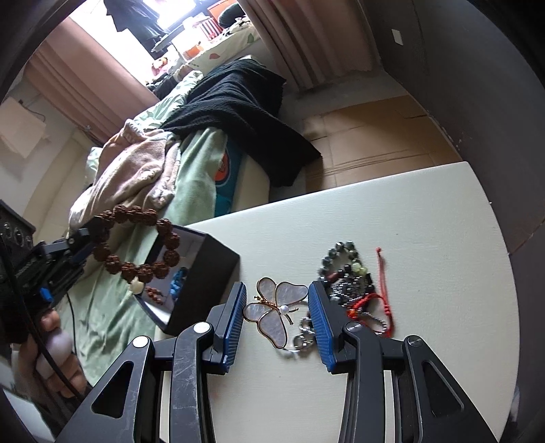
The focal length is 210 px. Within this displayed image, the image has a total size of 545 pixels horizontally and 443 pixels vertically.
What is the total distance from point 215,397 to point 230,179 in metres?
0.54

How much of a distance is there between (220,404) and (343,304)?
174mm

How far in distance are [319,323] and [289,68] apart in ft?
4.85

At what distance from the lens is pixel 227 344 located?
0.07 m

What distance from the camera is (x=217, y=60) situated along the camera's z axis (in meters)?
1.07

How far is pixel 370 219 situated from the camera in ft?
0.63

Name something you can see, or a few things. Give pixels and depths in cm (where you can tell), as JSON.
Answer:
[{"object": "box", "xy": [201, 273], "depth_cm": 20.4}, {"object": "red cord", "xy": [382, 277]}, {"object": "mother-of-pearl butterfly brooch", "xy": [276, 314]}, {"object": "bracelet", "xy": [136, 245]}, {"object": "cream table", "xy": [426, 211], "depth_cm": 16.3}]

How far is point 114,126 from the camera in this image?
138.1cm

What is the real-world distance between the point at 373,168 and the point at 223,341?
0.83m

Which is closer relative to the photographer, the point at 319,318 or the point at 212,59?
the point at 319,318

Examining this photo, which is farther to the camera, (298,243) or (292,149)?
(292,149)

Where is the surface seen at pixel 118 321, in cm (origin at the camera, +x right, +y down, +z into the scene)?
(-32.5, 18.0, 31.6)

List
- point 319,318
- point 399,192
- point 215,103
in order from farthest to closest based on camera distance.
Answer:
point 215,103 → point 399,192 → point 319,318

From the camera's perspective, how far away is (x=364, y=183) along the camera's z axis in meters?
0.21

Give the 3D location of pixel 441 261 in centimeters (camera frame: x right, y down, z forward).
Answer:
(14.4, 2.3, 13.9)

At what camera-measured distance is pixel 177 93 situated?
0.86 metres

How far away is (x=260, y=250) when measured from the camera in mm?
239

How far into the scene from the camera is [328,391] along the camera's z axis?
0.14 m
